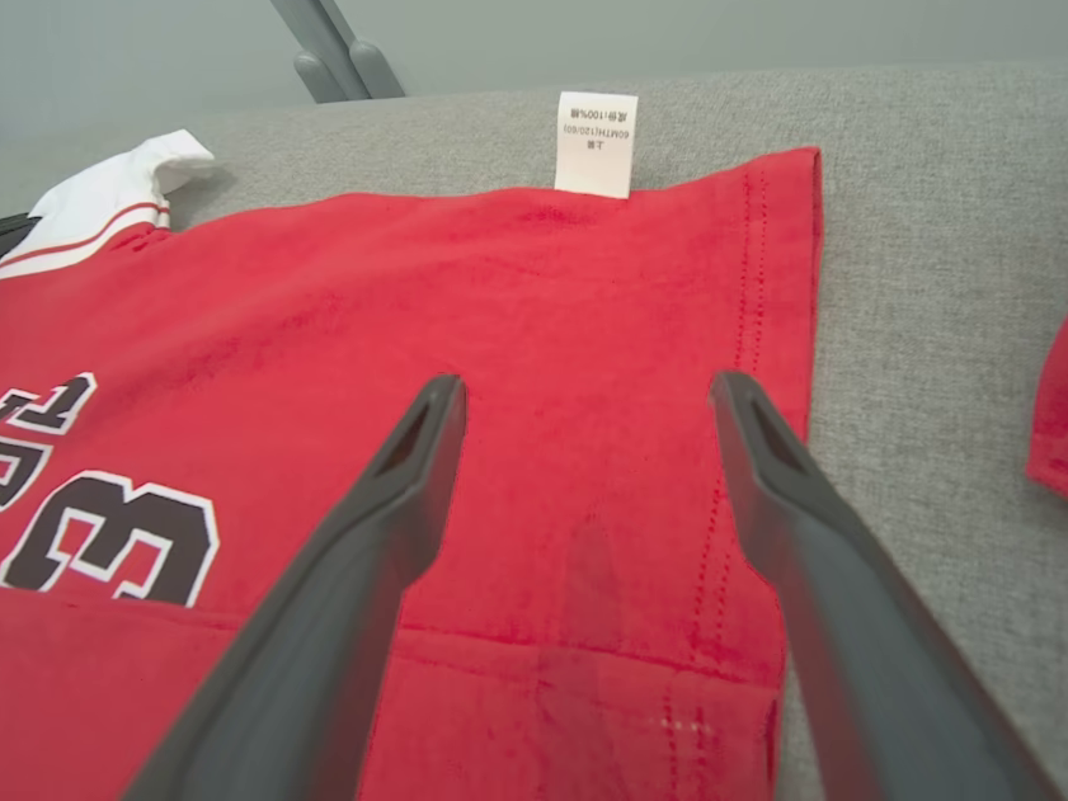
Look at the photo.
The span of the white care label located at (593, 113) from edge to edge is 2.4 cm.
Seen from the camera, the garment located at (180, 373) lies at a depth of 20.1 cm.
